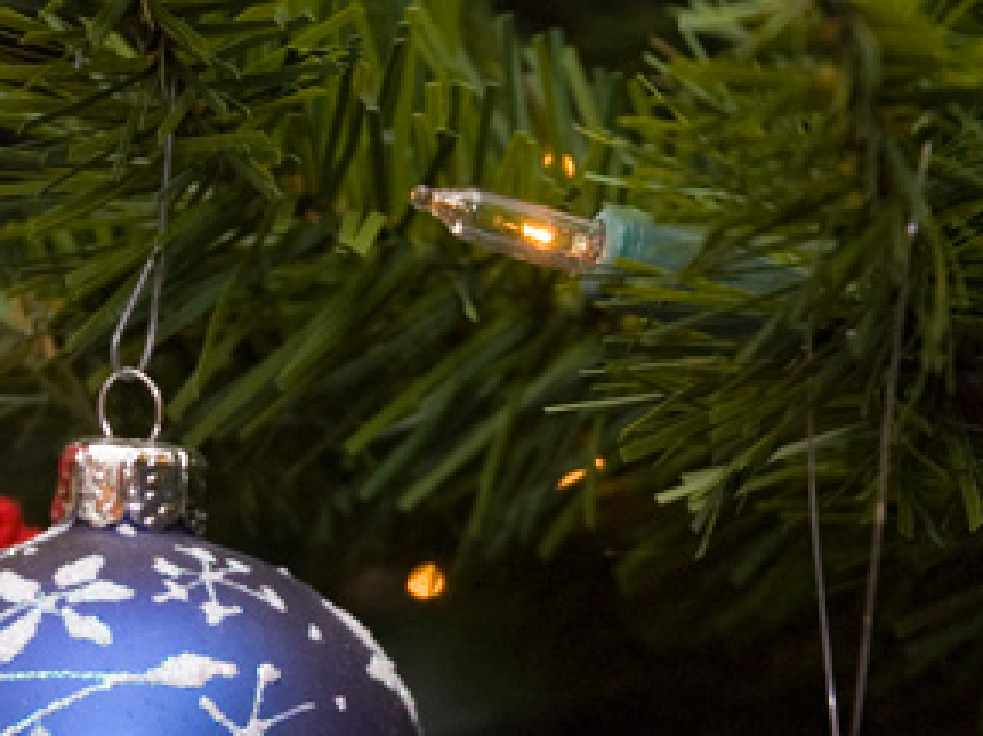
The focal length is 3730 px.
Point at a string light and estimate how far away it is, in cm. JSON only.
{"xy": [556, 231], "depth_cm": 36.6}
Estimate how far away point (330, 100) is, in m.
0.381
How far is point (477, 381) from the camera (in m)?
0.404
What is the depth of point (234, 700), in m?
0.358
